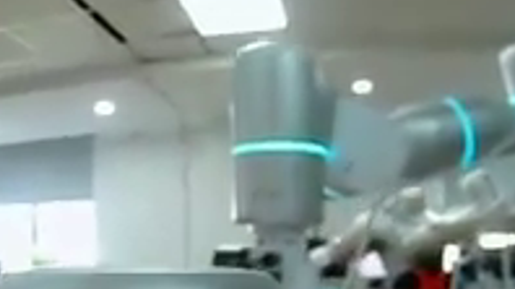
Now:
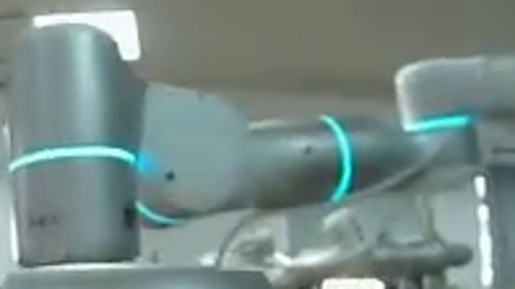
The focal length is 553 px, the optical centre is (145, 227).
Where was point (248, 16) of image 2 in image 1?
out of view
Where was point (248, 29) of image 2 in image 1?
out of view
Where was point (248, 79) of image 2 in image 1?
[392, 38]
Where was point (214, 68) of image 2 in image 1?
[359, 30]
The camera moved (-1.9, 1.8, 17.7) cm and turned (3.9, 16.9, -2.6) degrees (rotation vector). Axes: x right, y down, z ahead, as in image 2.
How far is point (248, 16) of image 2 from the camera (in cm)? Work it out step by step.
Match in image 1: out of view, so can't triangulate
Depth ≈ 303.5 cm
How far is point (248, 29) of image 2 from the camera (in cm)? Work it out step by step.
Match in image 1: out of view, so can't triangulate
Depth ≈ 317.7 cm
